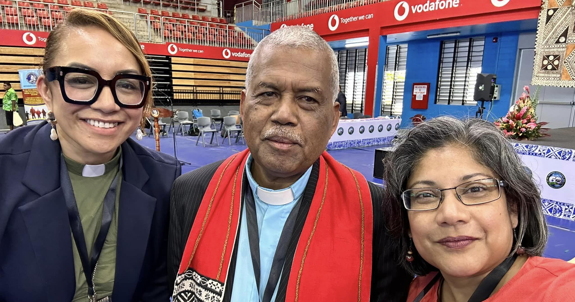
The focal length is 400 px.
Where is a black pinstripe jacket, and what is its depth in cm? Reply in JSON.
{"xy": [192, 199], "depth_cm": 67.9}
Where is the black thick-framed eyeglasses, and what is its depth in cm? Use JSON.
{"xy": [94, 84], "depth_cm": 59.9}
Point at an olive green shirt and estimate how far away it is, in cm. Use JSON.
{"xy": [92, 224], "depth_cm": 64.8}
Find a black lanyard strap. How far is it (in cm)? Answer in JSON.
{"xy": [78, 224], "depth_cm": 62.7}
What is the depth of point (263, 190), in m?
0.644
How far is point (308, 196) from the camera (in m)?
0.644
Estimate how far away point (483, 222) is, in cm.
51.2
